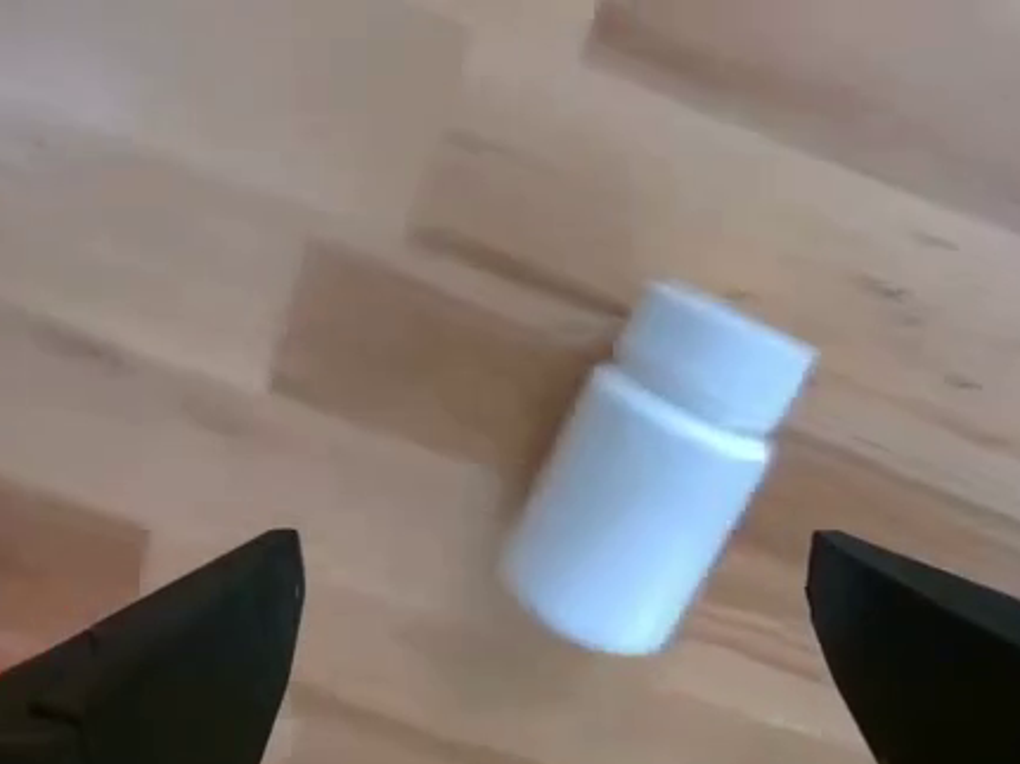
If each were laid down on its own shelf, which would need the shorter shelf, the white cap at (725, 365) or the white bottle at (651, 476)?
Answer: the white cap
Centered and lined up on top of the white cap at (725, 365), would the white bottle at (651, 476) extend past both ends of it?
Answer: yes
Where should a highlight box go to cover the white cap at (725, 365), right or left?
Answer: right
